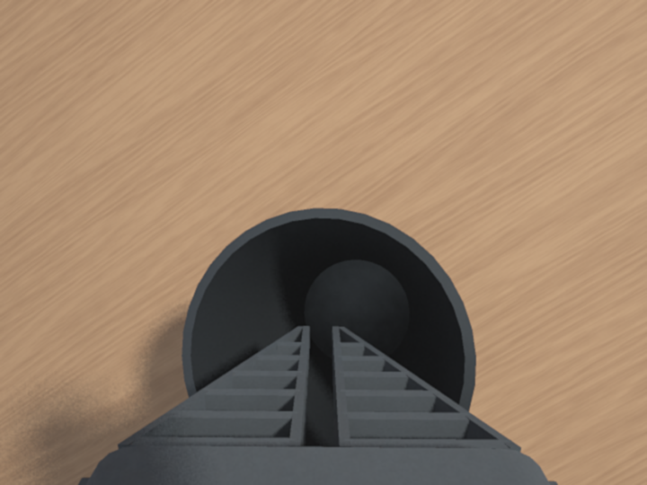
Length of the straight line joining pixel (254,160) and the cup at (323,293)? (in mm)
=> 84
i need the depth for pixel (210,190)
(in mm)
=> 247
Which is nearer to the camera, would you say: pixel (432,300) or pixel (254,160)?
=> pixel (432,300)
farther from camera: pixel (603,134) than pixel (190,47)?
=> No.
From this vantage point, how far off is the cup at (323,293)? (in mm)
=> 229
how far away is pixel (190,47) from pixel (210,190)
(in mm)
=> 86
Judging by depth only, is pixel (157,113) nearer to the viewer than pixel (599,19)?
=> No.
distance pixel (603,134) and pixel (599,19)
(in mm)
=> 58
